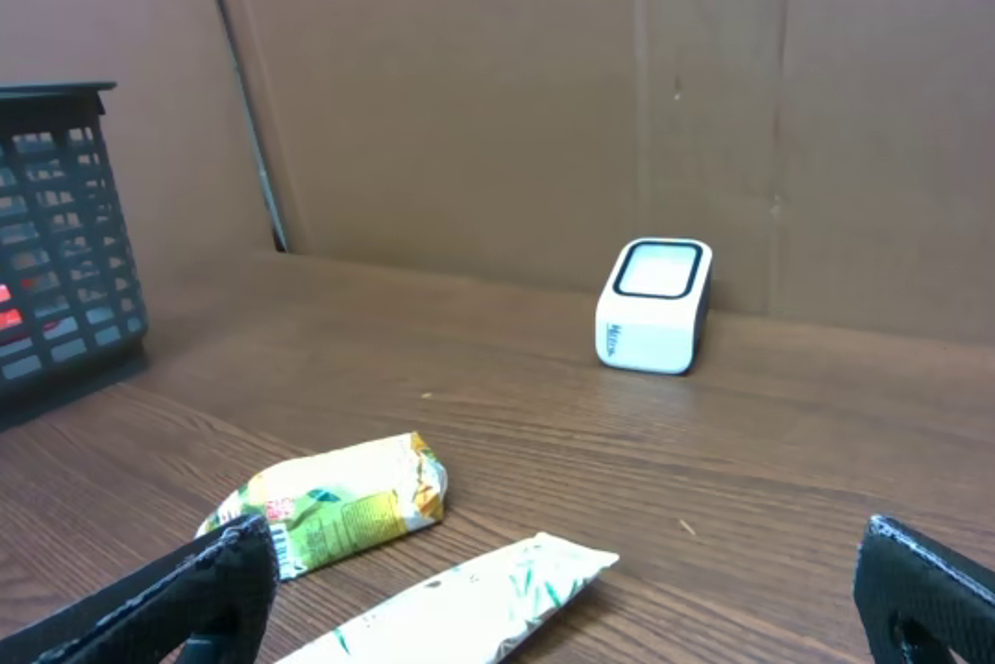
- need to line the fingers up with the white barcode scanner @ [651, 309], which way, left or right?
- Right
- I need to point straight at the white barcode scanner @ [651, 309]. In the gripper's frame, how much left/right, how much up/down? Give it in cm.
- 7.4 centimeters right, then 13.0 centimeters down
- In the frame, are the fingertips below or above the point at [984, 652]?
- Above
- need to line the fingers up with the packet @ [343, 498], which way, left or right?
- Left
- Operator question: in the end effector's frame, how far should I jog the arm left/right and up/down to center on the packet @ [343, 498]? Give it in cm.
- 12.8 centimeters left, then 16.2 centimeters down
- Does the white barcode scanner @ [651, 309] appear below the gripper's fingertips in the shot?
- No
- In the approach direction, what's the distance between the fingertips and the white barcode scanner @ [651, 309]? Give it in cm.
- Around 40.9 centimeters
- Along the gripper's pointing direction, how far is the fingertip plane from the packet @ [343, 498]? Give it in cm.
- Around 20.1 centimeters
